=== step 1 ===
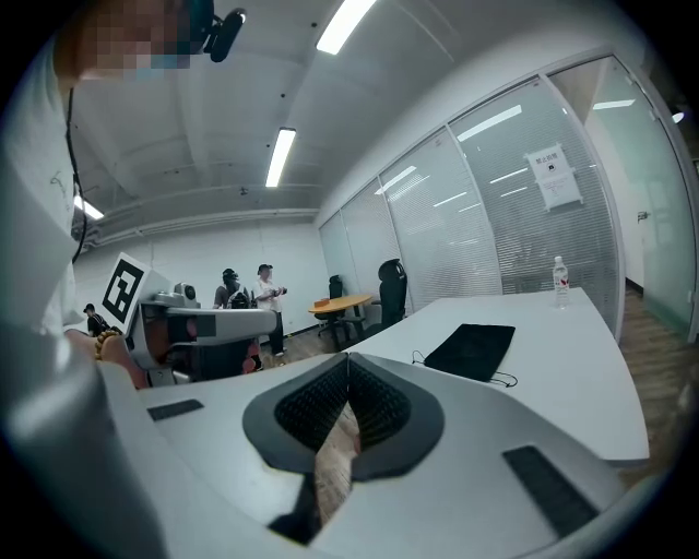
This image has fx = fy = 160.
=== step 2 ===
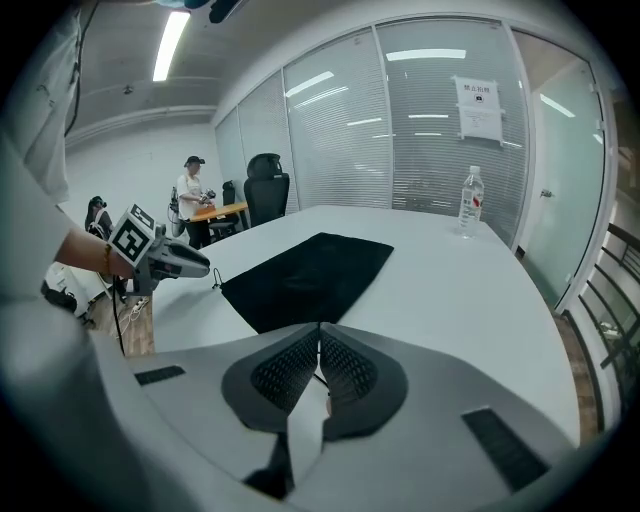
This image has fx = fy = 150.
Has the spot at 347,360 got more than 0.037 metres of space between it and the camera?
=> yes
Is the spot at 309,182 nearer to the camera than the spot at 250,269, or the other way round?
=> spot at 250,269
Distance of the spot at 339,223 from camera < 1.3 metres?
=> yes
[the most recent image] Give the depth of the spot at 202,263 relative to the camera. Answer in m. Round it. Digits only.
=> 0.3
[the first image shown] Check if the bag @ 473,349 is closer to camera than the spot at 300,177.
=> yes
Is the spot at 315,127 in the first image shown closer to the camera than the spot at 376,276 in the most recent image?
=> no
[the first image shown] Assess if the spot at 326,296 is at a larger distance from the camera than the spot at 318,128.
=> yes
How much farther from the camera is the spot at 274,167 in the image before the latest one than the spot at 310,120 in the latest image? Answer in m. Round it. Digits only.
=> 0.8
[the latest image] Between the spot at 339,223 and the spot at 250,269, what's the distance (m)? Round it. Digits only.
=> 0.4
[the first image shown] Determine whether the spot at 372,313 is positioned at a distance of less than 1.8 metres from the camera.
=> no
